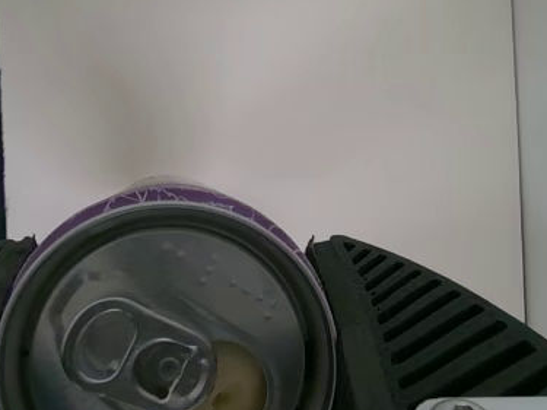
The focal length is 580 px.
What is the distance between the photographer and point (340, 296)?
9.9 centimetres

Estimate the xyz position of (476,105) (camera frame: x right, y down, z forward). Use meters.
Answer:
(0.121, -0.060, 0.359)

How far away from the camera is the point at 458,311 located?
0.091 metres

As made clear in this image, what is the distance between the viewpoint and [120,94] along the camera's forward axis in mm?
301

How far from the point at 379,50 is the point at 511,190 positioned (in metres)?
0.118

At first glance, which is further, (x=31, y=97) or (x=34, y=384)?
(x=31, y=97)

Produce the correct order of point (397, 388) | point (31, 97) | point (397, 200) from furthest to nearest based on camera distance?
point (397, 200) > point (31, 97) > point (397, 388)

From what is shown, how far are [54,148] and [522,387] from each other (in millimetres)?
264

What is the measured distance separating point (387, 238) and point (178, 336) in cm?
26.5

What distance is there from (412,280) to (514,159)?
29.4cm

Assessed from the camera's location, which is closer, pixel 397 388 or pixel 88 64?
pixel 397 388

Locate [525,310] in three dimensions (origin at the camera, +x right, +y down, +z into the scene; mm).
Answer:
(156, 66, 371)

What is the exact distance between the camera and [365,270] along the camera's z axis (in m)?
0.109

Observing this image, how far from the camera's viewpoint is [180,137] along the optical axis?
30.9 centimetres

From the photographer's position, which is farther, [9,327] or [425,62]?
[425,62]

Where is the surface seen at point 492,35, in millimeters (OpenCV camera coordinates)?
(132, -103, 363)

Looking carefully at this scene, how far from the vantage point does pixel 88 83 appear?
0.296m

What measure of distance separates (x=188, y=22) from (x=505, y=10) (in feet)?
0.641

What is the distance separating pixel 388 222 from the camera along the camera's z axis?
1.120 feet

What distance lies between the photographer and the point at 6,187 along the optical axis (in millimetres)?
284

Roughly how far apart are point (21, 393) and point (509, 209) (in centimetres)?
33.2

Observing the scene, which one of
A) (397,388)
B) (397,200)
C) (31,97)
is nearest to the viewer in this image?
(397,388)

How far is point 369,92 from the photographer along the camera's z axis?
34.0cm
